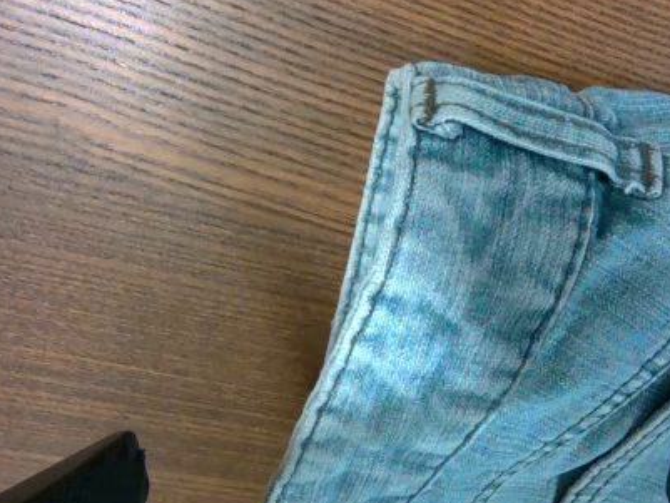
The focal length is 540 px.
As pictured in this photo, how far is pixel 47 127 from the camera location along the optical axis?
0.148 meters

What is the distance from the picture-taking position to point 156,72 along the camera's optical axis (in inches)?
5.61

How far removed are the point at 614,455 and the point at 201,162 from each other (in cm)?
14.6

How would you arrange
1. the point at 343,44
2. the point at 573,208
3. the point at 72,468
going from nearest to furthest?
the point at 72,468
the point at 573,208
the point at 343,44

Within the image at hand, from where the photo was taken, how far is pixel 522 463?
15.1cm

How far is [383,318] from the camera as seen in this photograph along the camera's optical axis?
123mm

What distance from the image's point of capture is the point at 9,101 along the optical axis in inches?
5.77

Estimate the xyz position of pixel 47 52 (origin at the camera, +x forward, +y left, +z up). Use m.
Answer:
(0.143, 0.068, 0.048)

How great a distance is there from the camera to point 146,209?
6.03 inches

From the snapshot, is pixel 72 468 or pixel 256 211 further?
pixel 256 211

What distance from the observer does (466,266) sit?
118 millimetres

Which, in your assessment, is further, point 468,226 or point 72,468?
point 468,226

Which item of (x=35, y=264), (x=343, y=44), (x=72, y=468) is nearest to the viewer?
(x=72, y=468)

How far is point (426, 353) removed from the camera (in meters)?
0.124

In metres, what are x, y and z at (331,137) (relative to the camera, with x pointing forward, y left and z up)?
(0.145, 0.000, 0.030)

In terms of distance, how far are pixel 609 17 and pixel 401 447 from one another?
0.123 m

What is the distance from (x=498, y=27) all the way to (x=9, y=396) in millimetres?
173

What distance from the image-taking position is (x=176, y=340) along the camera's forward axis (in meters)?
0.165

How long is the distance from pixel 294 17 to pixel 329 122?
26 millimetres

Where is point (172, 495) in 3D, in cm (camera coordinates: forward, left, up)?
(18.2, 5.1, -7.9)

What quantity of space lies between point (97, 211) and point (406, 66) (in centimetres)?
9.0

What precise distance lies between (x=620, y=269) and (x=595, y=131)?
0.034 metres

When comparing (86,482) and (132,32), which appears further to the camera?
(132,32)
